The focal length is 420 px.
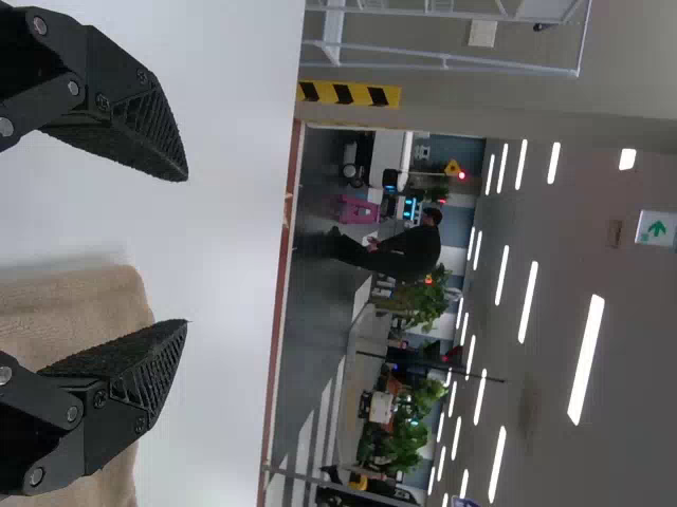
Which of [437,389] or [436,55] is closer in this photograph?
[436,55]

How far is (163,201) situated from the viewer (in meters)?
0.383

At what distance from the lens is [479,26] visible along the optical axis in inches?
79.04

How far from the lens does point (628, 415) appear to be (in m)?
3.125

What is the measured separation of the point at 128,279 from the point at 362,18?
222.8 cm

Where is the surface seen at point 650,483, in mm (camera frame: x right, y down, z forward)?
(2094, 1572, 2765)

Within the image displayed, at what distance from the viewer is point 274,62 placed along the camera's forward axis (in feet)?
1.872

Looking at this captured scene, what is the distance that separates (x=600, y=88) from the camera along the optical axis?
1921 millimetres

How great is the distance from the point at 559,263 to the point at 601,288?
138.4 centimetres

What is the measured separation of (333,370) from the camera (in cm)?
602.7

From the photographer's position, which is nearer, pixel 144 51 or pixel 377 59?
pixel 144 51

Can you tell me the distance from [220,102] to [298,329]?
12.002 feet

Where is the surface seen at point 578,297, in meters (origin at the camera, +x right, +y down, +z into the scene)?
(2.594, 0.518, 4.453)

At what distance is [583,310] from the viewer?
4274 millimetres

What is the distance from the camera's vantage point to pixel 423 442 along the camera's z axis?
10840 millimetres

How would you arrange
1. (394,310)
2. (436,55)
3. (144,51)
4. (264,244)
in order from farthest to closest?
(394,310) → (436,55) → (264,244) → (144,51)

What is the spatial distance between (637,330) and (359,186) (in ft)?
10.250

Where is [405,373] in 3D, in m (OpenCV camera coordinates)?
(2.017, 3.691, 12.334)

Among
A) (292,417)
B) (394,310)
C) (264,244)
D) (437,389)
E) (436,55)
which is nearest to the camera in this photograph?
(264,244)

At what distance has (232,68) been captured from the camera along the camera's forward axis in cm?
46.6

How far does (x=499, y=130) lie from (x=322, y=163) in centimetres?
180.3

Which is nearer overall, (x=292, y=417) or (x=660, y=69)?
(x=660, y=69)

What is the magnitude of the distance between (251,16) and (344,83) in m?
1.801
